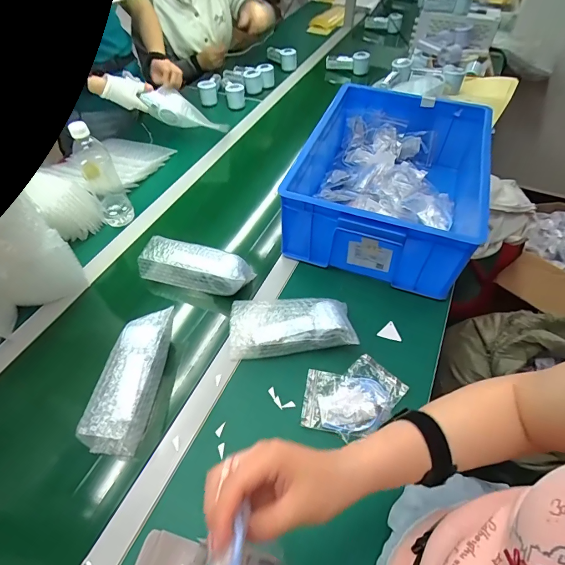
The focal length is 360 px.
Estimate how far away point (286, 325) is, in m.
0.579
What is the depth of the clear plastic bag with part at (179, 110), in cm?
95.5
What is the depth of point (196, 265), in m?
0.657
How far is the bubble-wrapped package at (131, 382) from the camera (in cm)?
54.6
